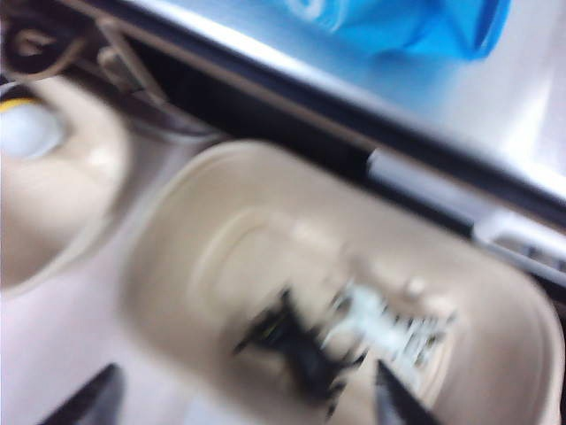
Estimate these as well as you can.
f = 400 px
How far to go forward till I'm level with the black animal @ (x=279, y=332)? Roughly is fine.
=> It's 8cm.
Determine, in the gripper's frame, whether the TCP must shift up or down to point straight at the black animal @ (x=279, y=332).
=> You'd move down.
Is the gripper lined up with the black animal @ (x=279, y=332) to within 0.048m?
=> No.
